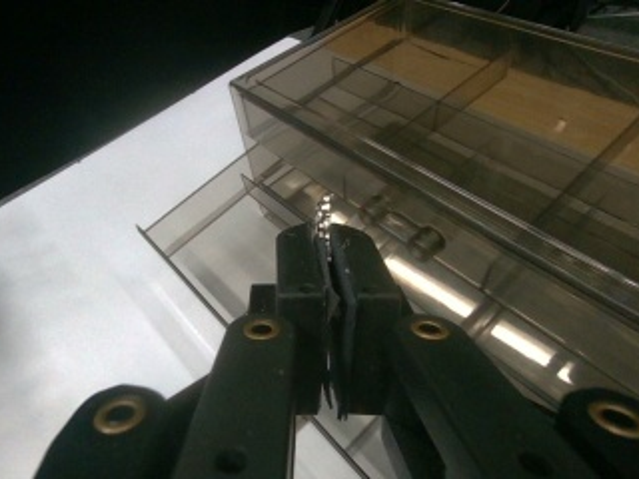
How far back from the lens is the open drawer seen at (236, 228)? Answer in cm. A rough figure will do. Roughly 30 centimetres.
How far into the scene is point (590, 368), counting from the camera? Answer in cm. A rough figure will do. Roughly 15 centimetres.
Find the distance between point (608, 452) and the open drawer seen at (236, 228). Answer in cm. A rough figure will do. Roughly 26 centimetres.
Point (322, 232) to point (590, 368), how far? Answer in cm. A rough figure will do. Roughly 11 centimetres.
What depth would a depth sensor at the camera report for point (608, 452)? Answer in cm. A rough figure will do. Roughly 5 centimetres.
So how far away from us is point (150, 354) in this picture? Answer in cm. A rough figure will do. Roughly 24 centimetres.
